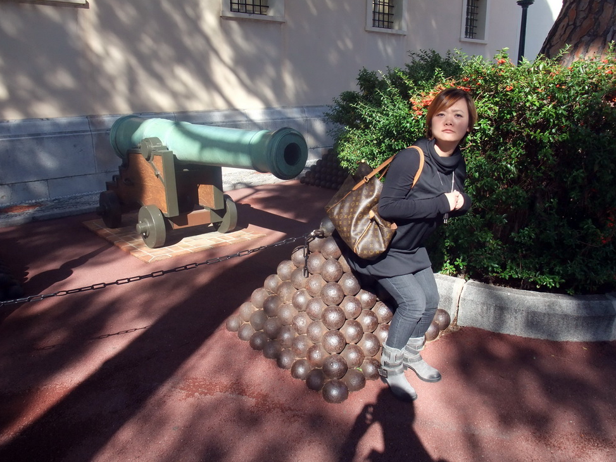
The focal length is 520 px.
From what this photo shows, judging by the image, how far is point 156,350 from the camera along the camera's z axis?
12.3 feet

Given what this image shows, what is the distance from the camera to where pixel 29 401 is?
3.15 m

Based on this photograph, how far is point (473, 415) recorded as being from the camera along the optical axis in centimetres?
300

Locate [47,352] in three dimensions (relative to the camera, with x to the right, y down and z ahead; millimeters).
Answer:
(-1866, 867, 3750)

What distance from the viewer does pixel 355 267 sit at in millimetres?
3193

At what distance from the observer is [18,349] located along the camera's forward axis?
3.78 meters

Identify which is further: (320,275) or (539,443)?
(320,275)

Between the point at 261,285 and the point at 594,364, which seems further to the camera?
the point at 261,285

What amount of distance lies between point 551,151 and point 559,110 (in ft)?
0.95

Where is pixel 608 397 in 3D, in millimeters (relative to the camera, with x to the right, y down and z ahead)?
(1846, 1020, 3195)

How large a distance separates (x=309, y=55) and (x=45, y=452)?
10.8m

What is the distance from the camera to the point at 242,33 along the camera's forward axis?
10.7 meters

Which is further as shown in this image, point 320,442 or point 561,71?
point 561,71

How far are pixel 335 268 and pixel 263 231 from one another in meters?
3.50

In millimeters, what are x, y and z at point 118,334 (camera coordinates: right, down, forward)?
(-1452, 791, 4007)

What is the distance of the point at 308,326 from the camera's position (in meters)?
3.41

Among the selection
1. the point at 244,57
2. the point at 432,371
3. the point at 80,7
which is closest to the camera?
the point at 432,371

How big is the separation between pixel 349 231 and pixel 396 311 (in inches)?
23.7

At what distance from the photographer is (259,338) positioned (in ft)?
12.1

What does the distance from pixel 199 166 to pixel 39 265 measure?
79.3 inches

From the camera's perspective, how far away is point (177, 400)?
10.3 ft

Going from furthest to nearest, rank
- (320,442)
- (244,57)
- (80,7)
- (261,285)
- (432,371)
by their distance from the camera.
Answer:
1. (244,57)
2. (80,7)
3. (261,285)
4. (432,371)
5. (320,442)

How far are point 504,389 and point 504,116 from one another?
190 cm
